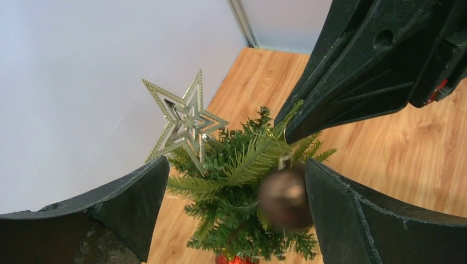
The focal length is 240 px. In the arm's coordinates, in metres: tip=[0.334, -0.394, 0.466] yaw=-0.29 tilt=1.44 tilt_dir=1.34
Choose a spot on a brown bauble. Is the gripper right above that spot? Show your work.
Brown bauble: at (284, 205)
Spot straight below the gripper: (315, 242)
Error right in the picture ≈ 0.020 m (measured parallel to the ground, though from here the point appears left of the landing spot)
Error up in the picture ≈ -0.019 m (measured parallel to the ground, though from here the point appears above the landing spot)
Picture right, in the arm's axes = (cos(yaw), sin(yaw)) = (cos(-0.29), sin(-0.29)) = (0.958, -0.286)
Picture up, in the arm's axes = (-sin(yaw), cos(yaw)) = (0.286, 0.958)
Move = error right × picture right + error up × picture up = 0.020 × (0.958, -0.286) + (-0.019) × (0.286, 0.958) = (0.014, -0.024) m
Target = tip + move = (0.334, -0.394) + (0.014, -0.024) = (0.348, -0.418) m
Length of the move = √(0.014² + (-0.024)²) = 0.028 m
Lined up (within 0.02 m)? 0.028 ≥ 0.02, so no
